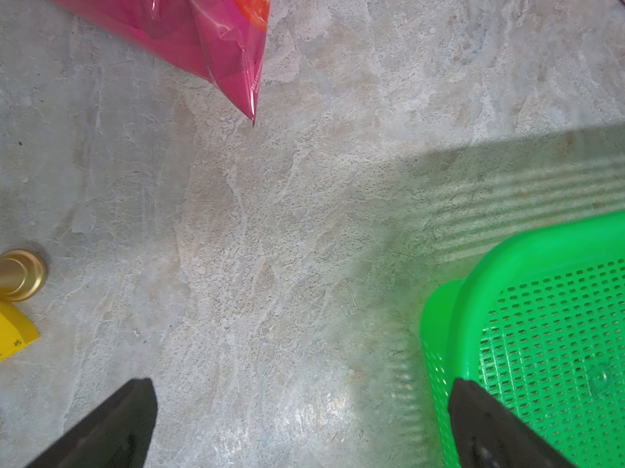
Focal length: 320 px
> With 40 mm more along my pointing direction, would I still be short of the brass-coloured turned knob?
yep
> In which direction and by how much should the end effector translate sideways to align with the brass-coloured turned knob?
171 mm to the left
